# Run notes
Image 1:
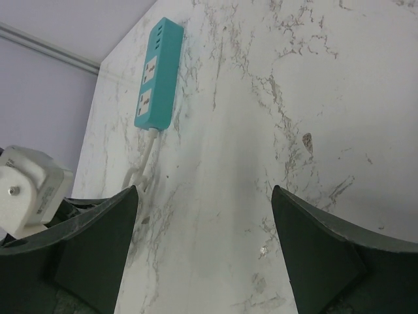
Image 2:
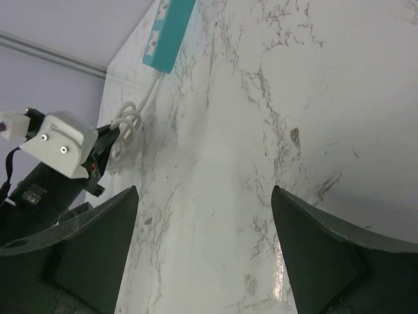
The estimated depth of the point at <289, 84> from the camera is 180 millimetres.
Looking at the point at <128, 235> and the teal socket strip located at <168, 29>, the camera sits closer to the point at <128, 235>.
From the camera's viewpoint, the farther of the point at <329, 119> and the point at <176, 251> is the point at <176, 251>.
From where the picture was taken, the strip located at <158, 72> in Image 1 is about 337 millimetres away.
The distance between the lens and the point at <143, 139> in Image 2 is 409 millimetres.
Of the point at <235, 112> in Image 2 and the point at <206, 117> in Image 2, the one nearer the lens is the point at <235, 112> in Image 2.
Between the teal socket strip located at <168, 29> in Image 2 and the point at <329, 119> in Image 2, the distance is 269 millimetres.
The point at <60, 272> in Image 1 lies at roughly 71 millimetres from the camera.
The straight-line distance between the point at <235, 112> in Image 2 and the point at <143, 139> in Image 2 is 224 millimetres.
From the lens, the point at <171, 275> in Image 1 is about 267 millimetres away.
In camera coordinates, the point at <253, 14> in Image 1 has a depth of 253 millimetres.
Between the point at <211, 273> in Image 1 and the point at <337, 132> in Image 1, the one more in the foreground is the point at <337, 132> in Image 1.
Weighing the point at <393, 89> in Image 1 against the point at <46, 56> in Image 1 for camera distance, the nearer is the point at <393, 89> in Image 1.
